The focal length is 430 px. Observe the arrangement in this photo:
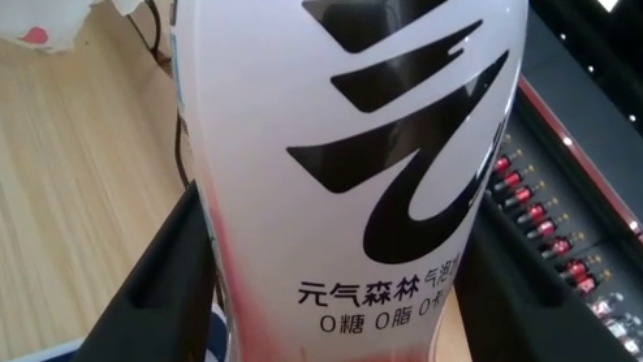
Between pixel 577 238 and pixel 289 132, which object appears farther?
pixel 577 238

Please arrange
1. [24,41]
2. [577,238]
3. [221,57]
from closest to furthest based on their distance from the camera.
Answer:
[221,57] < [24,41] < [577,238]

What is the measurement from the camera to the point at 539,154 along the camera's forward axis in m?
1.85

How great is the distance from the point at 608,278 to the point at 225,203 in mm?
1951

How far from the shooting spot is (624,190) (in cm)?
172.4

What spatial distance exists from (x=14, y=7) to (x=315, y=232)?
0.832 ft

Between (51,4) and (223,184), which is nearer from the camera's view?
(223,184)

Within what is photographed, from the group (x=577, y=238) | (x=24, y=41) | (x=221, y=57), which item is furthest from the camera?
(x=577, y=238)

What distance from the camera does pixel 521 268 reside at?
0.295 feet

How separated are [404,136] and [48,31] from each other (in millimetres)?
276

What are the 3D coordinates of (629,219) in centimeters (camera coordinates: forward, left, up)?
(164.5, -115.7, -14.7)

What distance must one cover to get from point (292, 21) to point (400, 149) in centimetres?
2.6

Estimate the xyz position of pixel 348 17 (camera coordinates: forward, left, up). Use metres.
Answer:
(0.062, -0.004, 0.024)

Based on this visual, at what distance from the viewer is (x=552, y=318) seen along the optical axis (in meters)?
0.08

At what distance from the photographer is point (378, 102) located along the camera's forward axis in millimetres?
68

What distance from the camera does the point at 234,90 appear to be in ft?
0.22

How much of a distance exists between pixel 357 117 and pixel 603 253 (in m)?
1.97

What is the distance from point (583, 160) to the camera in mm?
1739

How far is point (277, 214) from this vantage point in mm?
74

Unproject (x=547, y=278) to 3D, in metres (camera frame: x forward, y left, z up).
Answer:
(0.086, -0.045, -0.019)

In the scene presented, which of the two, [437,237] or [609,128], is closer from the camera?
[437,237]

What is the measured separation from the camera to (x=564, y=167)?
181.7 centimetres

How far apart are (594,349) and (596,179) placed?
1938 mm
